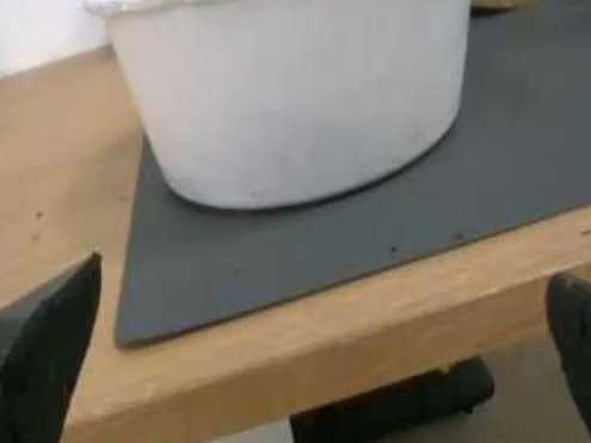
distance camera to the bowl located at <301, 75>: 0.26 m
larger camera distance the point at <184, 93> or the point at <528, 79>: The point at <528, 79>
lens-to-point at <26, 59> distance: 0.80 m
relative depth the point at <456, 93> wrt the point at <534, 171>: 0.05 m
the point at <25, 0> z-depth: 0.78 m
